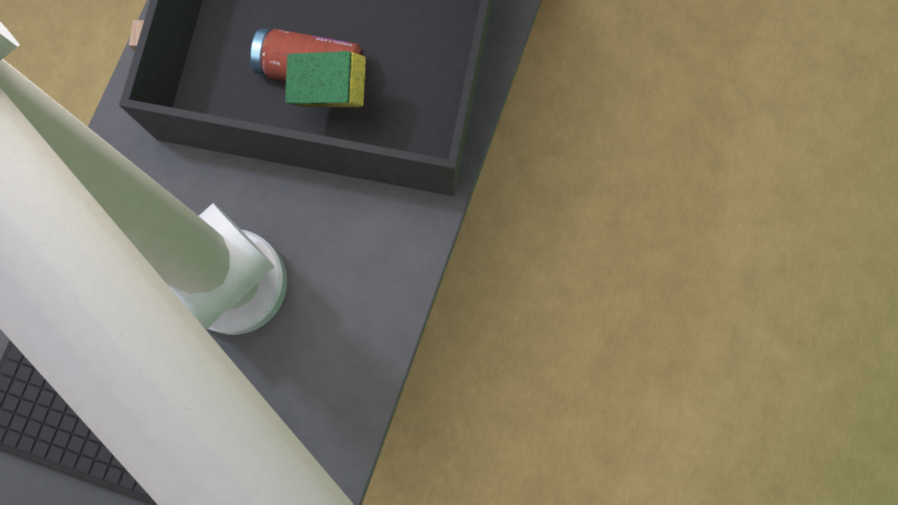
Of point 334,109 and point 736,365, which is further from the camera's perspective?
point 736,365

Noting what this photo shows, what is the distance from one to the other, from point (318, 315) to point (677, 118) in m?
1.08

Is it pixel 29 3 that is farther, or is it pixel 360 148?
pixel 29 3

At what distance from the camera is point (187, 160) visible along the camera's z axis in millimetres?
1010

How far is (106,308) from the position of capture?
0.38m

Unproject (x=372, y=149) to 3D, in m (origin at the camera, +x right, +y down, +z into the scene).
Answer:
(-0.088, -0.120, 0.887)

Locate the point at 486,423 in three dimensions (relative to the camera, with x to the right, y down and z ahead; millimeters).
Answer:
(77, 354, 1585)

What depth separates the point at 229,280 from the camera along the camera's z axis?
0.83 m

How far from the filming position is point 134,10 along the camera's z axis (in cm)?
176.8

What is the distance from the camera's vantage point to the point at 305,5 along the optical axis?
1050mm

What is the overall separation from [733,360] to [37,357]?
1480 millimetres

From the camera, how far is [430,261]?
983 mm

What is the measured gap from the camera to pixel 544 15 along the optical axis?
69.50 inches

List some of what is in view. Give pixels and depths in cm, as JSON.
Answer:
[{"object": "sponge", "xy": [325, 79], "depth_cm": 91.3}]

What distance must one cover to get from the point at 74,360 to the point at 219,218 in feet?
1.54

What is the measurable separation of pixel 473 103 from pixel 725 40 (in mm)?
984

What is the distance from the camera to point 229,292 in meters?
0.83
